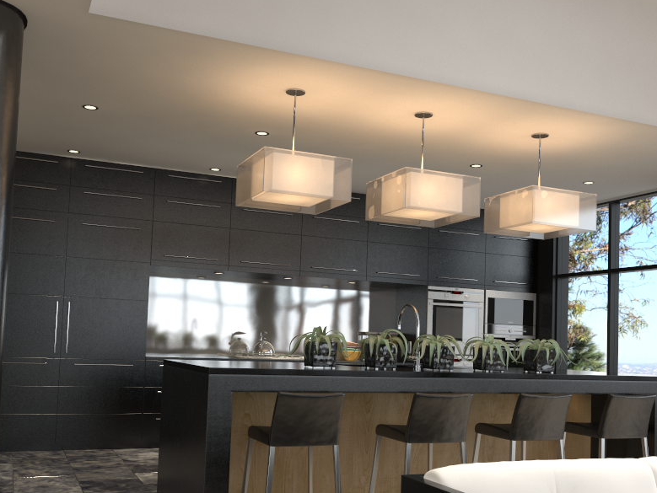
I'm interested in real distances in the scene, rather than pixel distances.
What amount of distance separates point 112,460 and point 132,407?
2.39 ft

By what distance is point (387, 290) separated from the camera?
836 cm

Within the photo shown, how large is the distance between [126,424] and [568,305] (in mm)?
4728

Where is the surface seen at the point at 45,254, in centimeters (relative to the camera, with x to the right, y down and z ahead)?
(-239, 7, 633)

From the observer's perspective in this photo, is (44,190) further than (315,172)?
Yes

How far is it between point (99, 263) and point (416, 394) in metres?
3.59

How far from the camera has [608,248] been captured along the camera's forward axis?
7.48 meters

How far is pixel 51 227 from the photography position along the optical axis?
637 centimetres

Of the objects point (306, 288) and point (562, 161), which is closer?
point (562, 161)

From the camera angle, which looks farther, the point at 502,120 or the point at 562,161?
the point at 562,161

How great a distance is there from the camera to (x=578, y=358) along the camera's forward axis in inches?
307

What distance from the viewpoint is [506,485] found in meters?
2.55

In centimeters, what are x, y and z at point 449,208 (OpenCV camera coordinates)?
(76, -23, 466)

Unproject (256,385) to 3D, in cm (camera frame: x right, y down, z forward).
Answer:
(-36, 70, 373)

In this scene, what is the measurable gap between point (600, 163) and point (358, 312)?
10.4 ft

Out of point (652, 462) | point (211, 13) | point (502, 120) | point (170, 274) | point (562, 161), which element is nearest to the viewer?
point (652, 462)

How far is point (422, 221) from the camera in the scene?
5195 mm

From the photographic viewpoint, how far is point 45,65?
4337mm

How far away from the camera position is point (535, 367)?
474 centimetres

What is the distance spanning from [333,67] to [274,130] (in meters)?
1.34

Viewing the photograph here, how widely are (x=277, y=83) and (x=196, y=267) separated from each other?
2.76 m

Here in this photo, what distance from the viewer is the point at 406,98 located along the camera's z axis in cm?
466

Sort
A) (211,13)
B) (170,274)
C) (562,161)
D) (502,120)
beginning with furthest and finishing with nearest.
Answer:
(170,274), (562,161), (502,120), (211,13)
